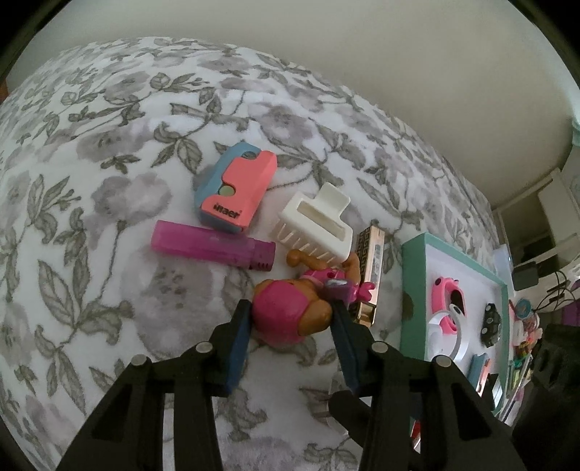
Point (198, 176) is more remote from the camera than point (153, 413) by 10.4 centimetres.
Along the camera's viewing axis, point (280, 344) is 11.5 centimetres out.
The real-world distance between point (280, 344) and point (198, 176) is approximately 13.2 centimetres.
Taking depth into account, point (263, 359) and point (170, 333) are 6.0 centimetres apart.
